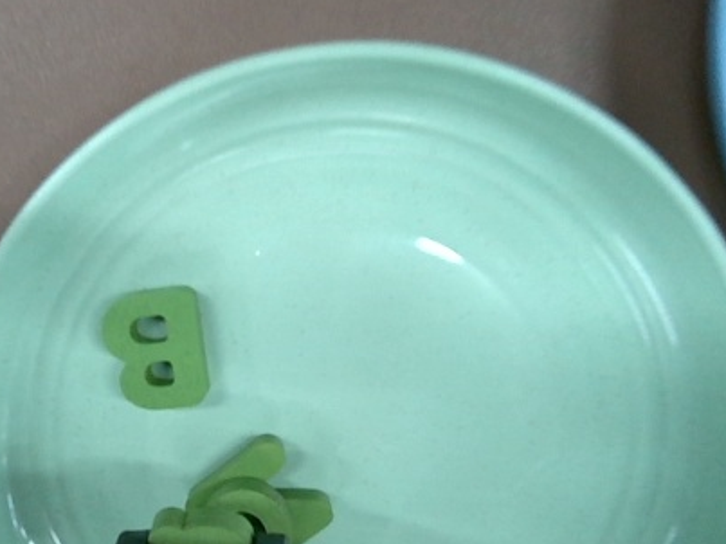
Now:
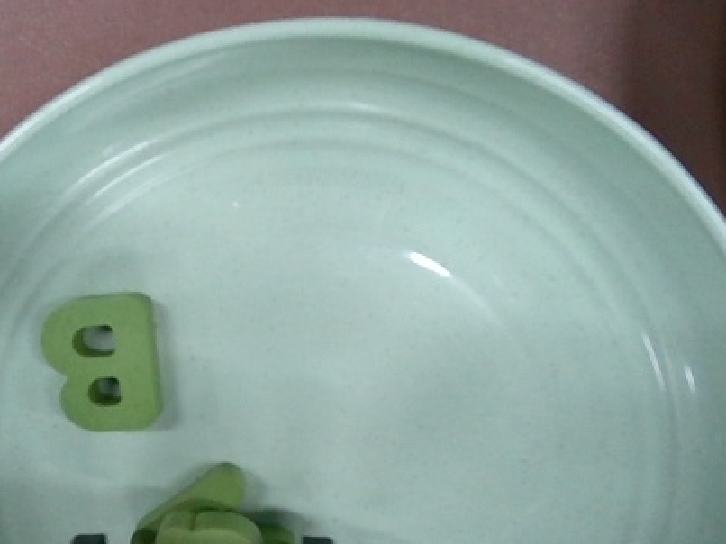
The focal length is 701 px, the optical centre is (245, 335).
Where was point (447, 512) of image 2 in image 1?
[464, 471]
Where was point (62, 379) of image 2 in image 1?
[120, 364]
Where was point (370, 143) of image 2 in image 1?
[386, 147]
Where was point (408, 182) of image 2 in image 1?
[420, 180]
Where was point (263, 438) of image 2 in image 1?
[299, 411]
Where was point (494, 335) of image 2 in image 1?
[501, 312]
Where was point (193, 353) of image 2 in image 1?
[235, 338]
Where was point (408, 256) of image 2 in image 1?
[423, 245]
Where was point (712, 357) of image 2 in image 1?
[692, 324]
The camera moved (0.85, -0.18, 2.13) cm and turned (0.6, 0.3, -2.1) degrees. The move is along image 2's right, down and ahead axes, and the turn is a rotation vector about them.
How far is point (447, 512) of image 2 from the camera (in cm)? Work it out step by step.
Match in image 1: (464, 471)
Lens distortion: small
Corrected for the turn = (464, 471) rotated by (-0.6, -0.3, 2.1) degrees = (455, 486)
Disparity in y = 486 - 512 = -26 px
Pixels from centre = 486 - 335 = 151 px
Depth = (focal length × move down - pixels from centre × move ahead) / disparity = (701 × (-0.18) - 151 × 2.13) / (-26) = (-126.18 - 321.63) / (-26) = -447.81 / (-26) = 17.2 cm
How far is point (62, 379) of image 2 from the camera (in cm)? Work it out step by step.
Match in image 1: (120, 364)
Lens distortion: small
Corrected for the turn = (120, 364) rotated by (-0.6, -0.3, 2.1) degrees = (115, 367)
Disparity in x = 115 - 62 = 53 px
Pixels from centre = 115 - 245 = -130 px
Depth = (focal length × move right - pixels from centre × move ahead) / disparity = (701 × 0.85 - (-130) × 2.13) / 53 = (595.85 - (-276.9)) / 53 = 872.75 / 53 = 16.5 cm
